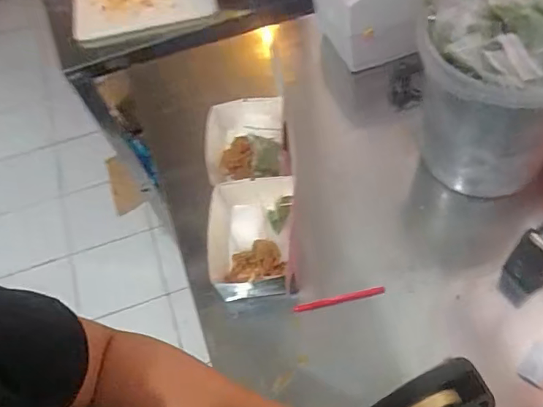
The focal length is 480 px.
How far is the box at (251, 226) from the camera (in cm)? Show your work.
Edge pixels: (250, 179), (250, 300)
Actual span across the line of sight ~ 18.0 cm
Apparent span = 300 - 179 = 121 px
Distance = focal length * actual span / apparent span = 480 * 18.0 / 121 = 71.4 cm
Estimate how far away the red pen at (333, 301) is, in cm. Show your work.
Edge pixels: (293, 310), (385, 289)
Actual span across the line of sight ~ 13.9 cm
Apparent span = sqrt((385 - 293)**2 + (310 - 289)**2) = 94 px
Distance = focal length * actual span / apparent span = 480 * 13.9 / 94 = 71.0 cm
